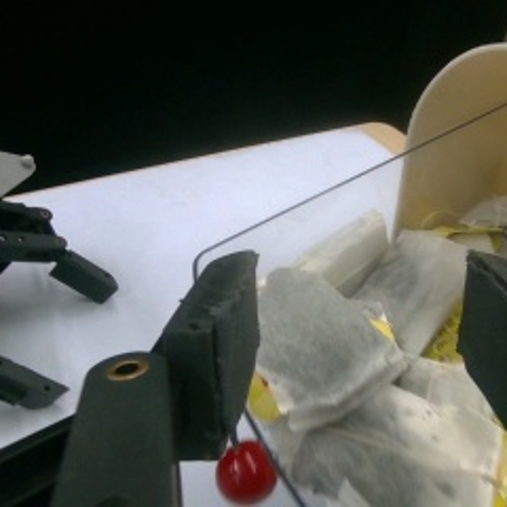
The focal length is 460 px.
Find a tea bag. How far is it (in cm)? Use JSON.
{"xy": [326, 358], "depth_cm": 13.2}
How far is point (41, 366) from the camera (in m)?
0.28
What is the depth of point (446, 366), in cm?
14.8
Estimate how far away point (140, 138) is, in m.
0.80
